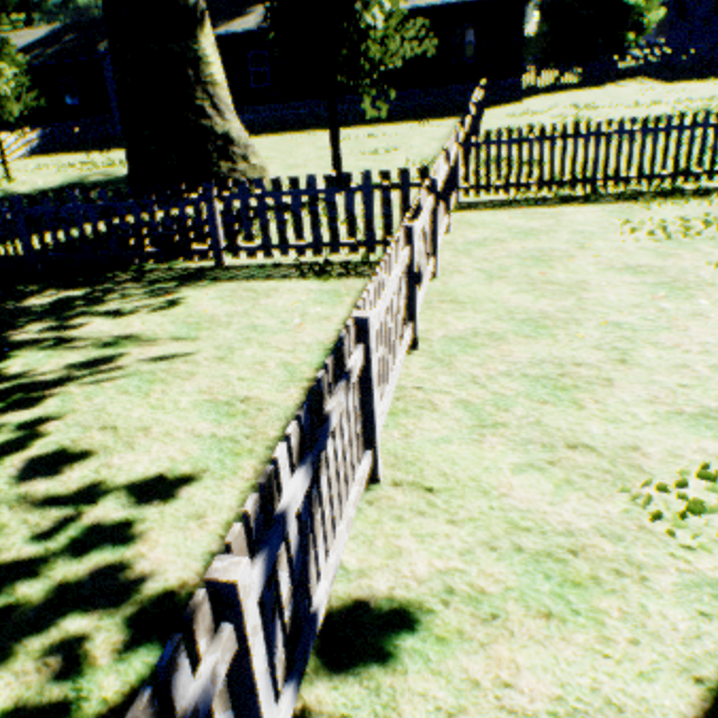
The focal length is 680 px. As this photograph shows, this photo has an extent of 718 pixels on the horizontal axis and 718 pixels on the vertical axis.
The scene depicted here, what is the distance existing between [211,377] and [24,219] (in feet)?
21.6

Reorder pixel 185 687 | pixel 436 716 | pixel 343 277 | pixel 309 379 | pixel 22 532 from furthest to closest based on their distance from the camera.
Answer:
pixel 343 277, pixel 309 379, pixel 22 532, pixel 436 716, pixel 185 687

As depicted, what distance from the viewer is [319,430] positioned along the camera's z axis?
11.4ft

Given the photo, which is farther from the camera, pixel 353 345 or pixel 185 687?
pixel 353 345

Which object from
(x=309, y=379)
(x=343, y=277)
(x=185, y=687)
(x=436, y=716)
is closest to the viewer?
(x=185, y=687)

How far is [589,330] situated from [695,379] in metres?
1.38

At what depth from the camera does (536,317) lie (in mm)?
7788

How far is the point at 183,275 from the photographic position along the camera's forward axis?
35.0 ft

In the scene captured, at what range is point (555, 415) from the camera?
572cm

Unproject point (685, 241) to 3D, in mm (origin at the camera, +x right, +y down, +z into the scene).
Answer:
(4494, -1597, 10077)

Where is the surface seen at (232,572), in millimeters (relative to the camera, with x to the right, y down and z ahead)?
(-427, 719, 2203)

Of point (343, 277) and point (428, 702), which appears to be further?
point (343, 277)

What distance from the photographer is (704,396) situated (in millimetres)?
5861

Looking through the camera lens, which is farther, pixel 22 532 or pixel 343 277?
pixel 343 277

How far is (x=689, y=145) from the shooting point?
12.9 metres

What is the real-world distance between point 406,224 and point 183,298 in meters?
4.09

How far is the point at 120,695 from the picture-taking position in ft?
10.8

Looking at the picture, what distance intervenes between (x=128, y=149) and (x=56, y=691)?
51.0ft

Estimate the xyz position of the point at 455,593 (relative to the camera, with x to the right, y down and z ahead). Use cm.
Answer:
(54, 135, 387)

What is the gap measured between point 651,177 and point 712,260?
15.1 ft

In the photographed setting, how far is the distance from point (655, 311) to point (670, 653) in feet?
16.3

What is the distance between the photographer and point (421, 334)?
758 centimetres

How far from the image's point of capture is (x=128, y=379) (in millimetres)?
7022
